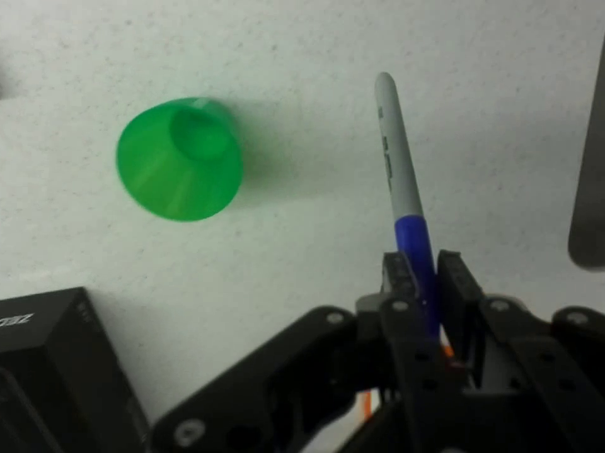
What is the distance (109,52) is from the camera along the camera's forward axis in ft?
1.121

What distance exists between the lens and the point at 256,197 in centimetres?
39.7

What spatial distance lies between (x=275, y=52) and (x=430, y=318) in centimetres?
25.2

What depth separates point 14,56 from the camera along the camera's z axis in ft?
1.122

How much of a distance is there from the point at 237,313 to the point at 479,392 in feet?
1.231

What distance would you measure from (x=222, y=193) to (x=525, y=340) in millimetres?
240

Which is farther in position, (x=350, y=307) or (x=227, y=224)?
(x=350, y=307)

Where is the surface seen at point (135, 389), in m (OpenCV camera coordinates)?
(-0.173, 0.171, 0.498)

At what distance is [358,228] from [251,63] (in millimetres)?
164

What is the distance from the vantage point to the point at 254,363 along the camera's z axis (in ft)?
0.340

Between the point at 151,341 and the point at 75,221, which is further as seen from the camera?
the point at 151,341

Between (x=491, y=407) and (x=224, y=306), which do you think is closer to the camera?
(x=491, y=407)

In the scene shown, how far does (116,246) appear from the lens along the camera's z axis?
416mm

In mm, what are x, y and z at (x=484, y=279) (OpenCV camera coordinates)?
(179, 52, 441)

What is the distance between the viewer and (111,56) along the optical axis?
1.126ft

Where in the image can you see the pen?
(399, 151)

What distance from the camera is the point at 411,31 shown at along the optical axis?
1.101 ft

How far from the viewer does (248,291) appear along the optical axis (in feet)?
1.448
